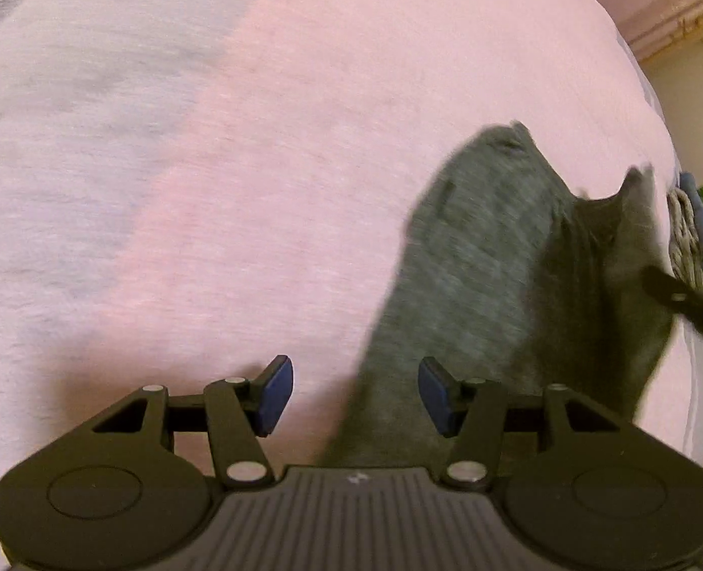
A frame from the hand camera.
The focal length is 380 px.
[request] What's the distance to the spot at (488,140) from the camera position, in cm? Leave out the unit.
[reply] 25.9
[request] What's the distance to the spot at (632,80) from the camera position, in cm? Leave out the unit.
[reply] 56.3
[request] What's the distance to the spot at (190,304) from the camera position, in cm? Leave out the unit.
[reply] 15.7
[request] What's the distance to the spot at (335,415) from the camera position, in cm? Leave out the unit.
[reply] 17.6
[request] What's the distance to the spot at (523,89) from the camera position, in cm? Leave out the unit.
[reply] 31.9
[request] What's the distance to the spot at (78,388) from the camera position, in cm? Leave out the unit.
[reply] 12.7
